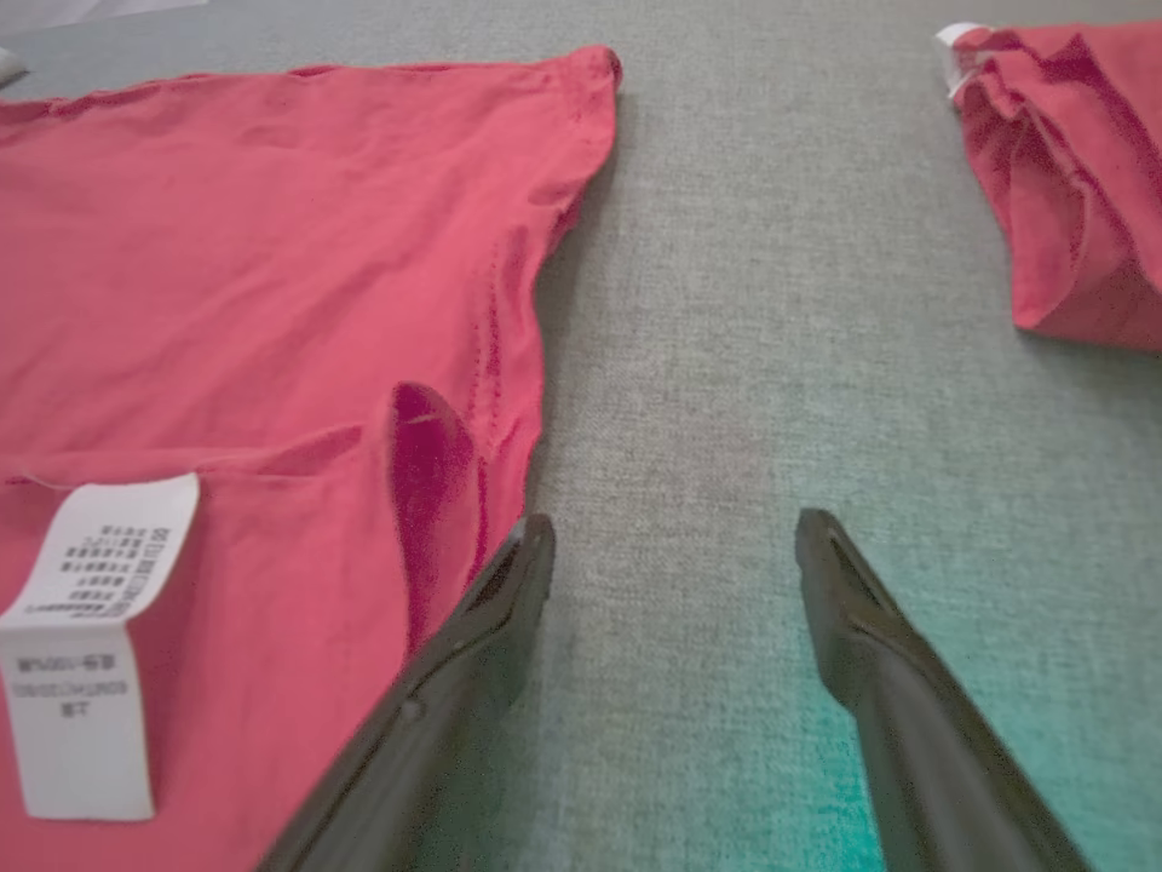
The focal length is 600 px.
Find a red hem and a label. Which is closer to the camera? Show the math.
Red hem: at (252, 464), depth ~ 11.7 cm
Label: at (82, 642), depth ~ 9.5 cm
Depths: 9.5 < 11.7
Answer: label
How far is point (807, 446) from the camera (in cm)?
12.3
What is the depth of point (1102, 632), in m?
0.106
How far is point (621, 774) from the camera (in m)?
0.100
